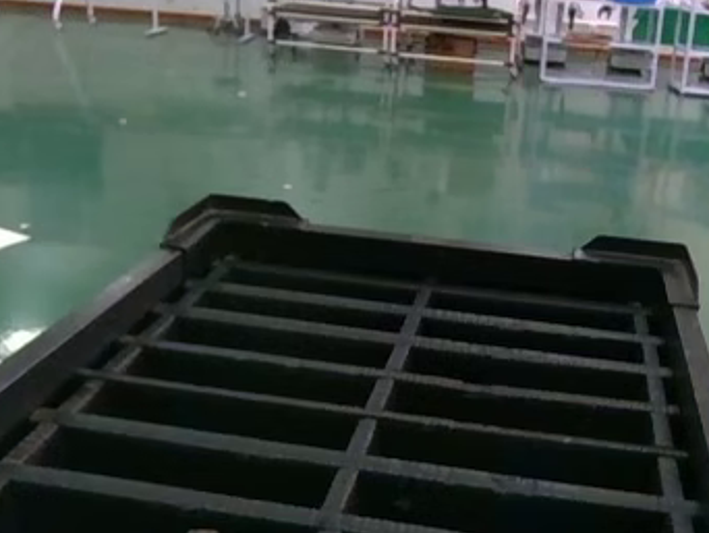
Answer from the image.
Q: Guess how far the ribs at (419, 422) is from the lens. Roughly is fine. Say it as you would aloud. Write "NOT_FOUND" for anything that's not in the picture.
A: forty centimetres
